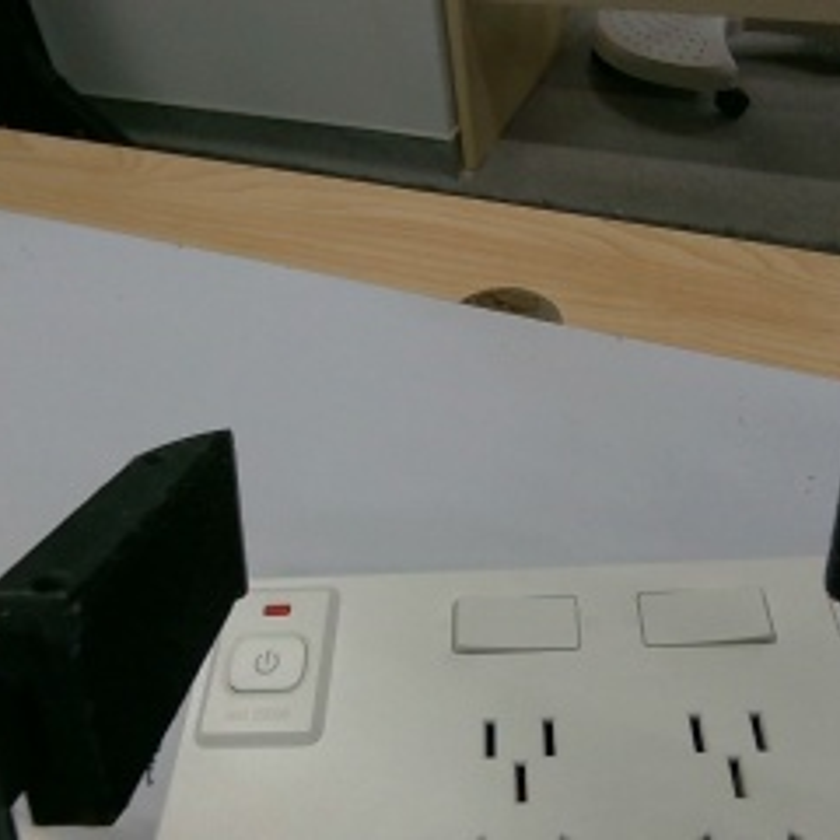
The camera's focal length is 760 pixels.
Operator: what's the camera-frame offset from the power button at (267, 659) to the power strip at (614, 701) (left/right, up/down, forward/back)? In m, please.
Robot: right 0.079, down 0.005, back 0.013
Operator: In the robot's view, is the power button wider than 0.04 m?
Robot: No.
